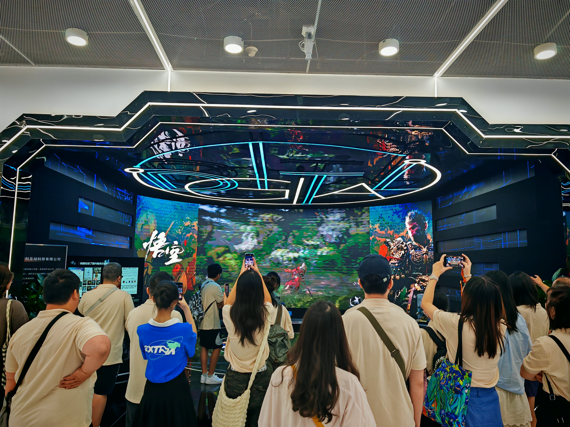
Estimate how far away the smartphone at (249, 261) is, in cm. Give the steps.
Opposite edges: (248, 253), (248, 267)
Actual size parallel to the image plane: about 11.8 cm
Size in the image = 267 - 253 = 14 px
Focal length: about 440 px
Distance from the camera = focal length * actual size / size in the image = 440 * 11.8 / 14 = 370.9 cm
